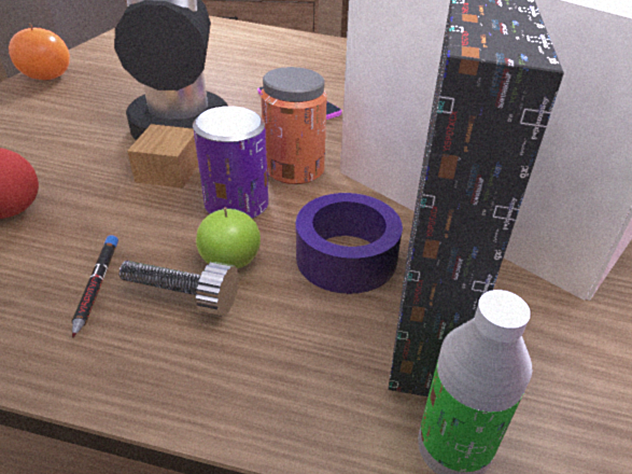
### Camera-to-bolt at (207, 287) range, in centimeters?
46.4 cm or so.

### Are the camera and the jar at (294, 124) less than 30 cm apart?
no

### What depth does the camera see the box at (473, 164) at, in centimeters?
Looks like 28.1 cm.

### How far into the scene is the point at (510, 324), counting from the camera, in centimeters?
Its depth is about 28.1 cm.

